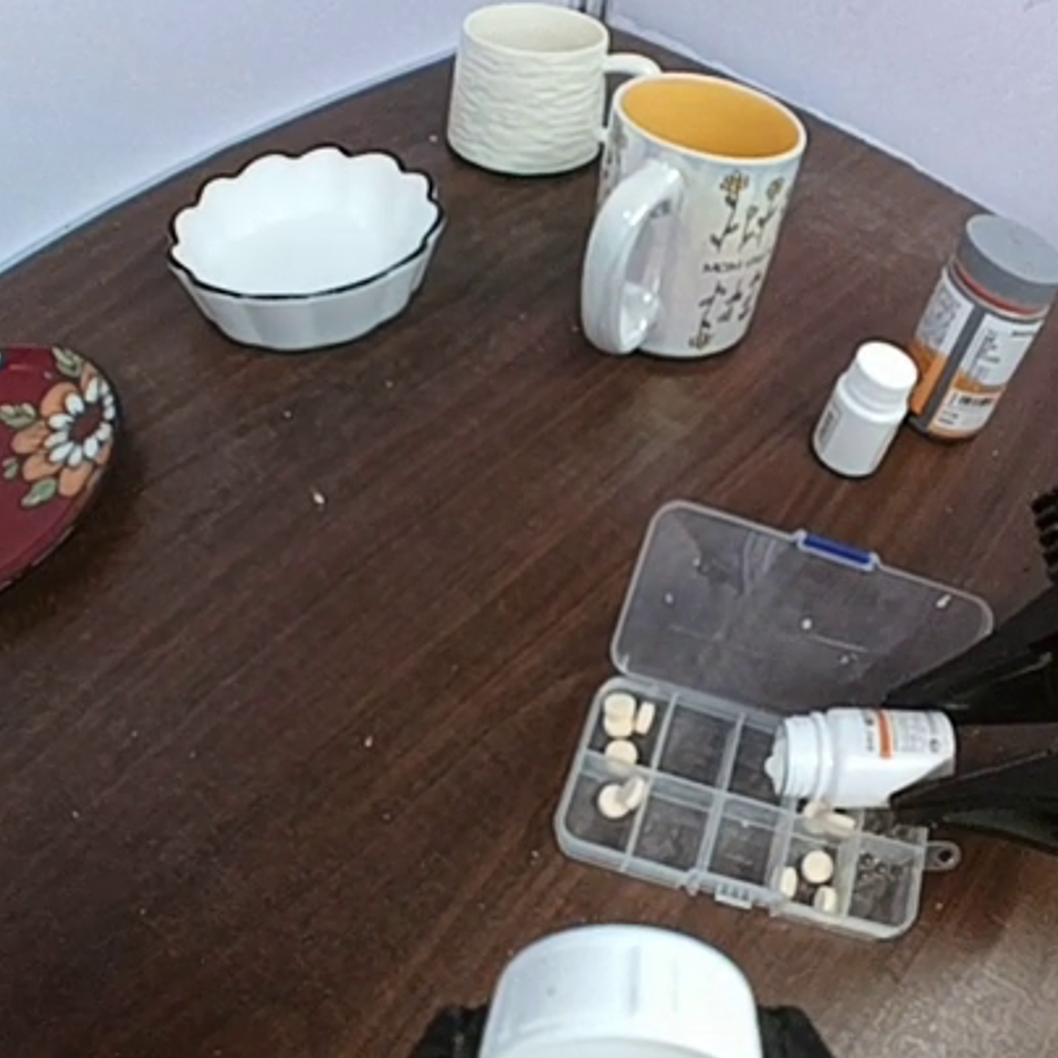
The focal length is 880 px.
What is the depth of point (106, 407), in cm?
34.7
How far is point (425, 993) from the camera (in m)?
0.259
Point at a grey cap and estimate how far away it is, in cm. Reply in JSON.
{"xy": [1001, 255], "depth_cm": 34.3}
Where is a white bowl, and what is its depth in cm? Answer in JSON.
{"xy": [305, 252], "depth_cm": 42.9}
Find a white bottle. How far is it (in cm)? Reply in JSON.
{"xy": [862, 417], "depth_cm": 37.1}
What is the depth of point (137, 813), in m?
0.275
